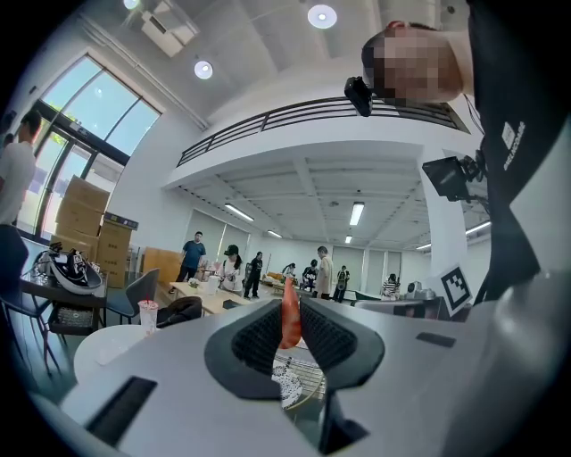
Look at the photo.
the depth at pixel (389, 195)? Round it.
2.1 m.
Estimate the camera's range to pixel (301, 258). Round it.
5.0 m.
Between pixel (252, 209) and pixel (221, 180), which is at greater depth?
Pixel (252, 209).
